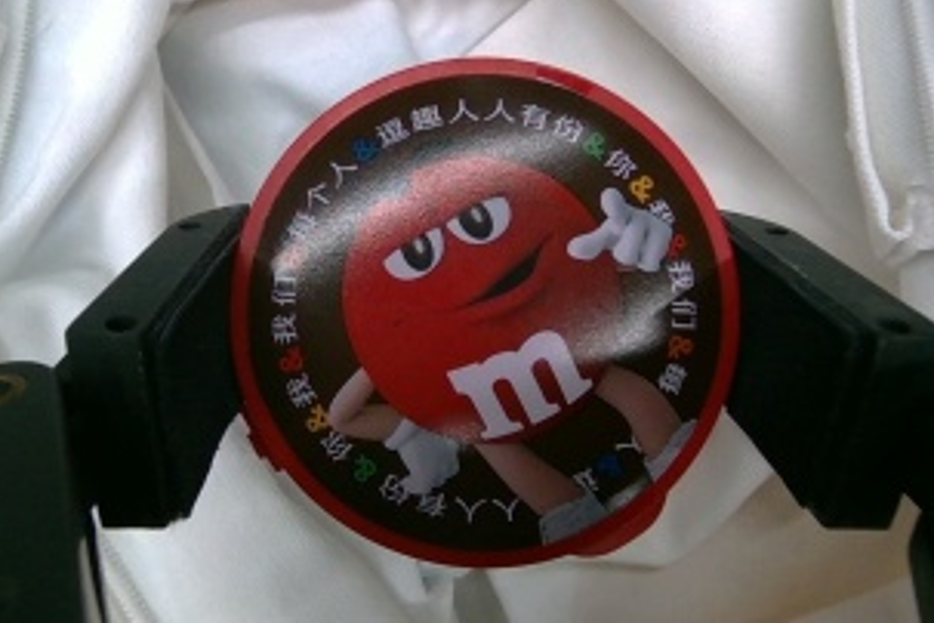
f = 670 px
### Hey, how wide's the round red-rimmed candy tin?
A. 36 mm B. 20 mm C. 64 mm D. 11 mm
C.

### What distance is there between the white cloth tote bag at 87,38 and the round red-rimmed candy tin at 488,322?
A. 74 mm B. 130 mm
B.

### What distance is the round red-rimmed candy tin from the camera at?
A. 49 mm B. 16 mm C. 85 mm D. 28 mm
C.

